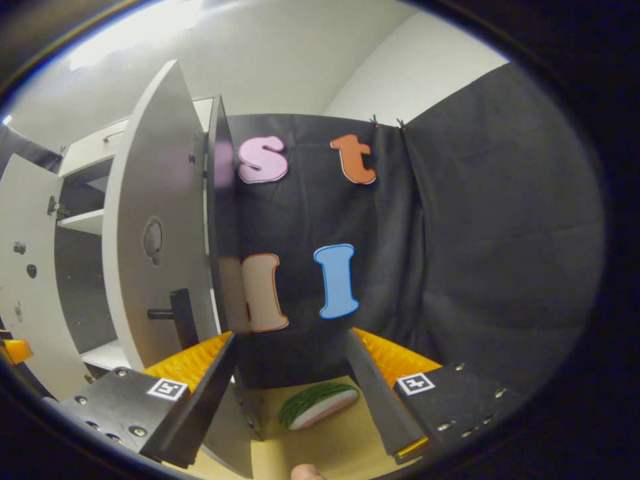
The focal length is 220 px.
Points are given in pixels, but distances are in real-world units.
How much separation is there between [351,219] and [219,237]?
563 millimetres

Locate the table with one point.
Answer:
(341, 447)

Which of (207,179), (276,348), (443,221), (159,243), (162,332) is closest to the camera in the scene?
(162,332)

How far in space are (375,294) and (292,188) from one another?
22.18 inches

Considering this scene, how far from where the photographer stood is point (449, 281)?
29.99 inches

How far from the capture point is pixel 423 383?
6.7 centimetres

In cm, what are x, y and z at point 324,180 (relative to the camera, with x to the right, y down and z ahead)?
(2.2, -26.1, 80.2)

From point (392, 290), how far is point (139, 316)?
0.869m

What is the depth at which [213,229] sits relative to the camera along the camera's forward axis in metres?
0.322

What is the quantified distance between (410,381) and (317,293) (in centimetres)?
68.9

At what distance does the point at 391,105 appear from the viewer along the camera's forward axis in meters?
1.153

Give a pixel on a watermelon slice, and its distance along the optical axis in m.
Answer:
(319, 404), 0.440 m

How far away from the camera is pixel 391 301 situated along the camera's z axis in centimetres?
83.5

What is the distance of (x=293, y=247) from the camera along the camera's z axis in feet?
2.408

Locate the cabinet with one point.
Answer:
(80, 220)

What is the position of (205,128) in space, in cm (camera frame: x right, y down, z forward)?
(-23.1, -27.4, 34.9)

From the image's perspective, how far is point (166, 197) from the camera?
0.186 meters

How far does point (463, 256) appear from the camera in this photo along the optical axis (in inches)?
27.95

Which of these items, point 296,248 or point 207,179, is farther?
point 296,248

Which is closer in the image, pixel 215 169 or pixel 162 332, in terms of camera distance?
pixel 162 332
